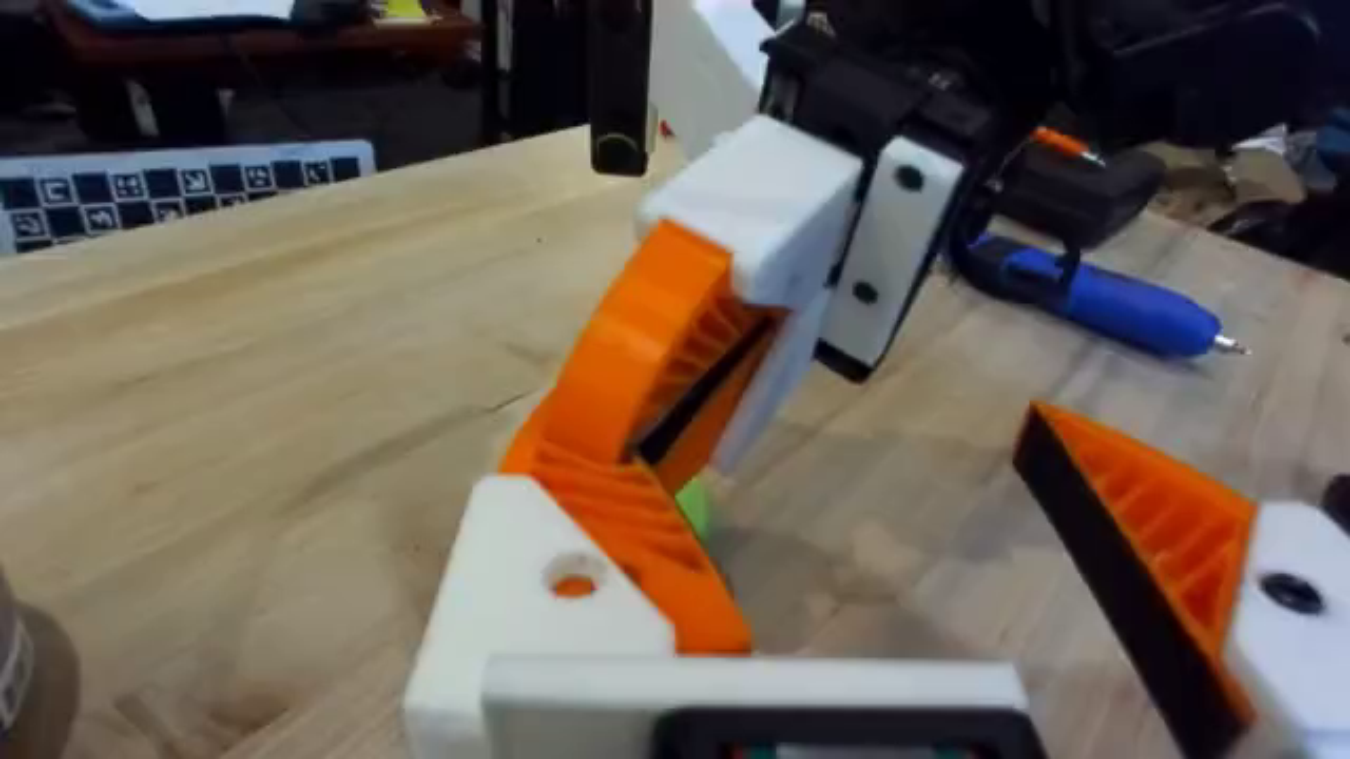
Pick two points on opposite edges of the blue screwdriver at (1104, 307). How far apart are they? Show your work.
True size ~ 4.5 cm
Opposite edges: (1096, 332), (1116, 275)
Size in the image = sqrt((1116 - 1096)**2 + (332 - 275)**2) = 60 px
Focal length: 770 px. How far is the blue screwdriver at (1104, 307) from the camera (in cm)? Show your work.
Distance = focal length * true size / size in the image = 770 * 4.5 / 60 = 57.8 cm
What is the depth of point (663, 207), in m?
0.165
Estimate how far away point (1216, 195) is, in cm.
137.7
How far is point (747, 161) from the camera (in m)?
0.181
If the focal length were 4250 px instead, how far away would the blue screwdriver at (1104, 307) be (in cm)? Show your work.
Distance = focal length * true size / size in the image = 4250 * 4.5 / 60 = 318.8 cm
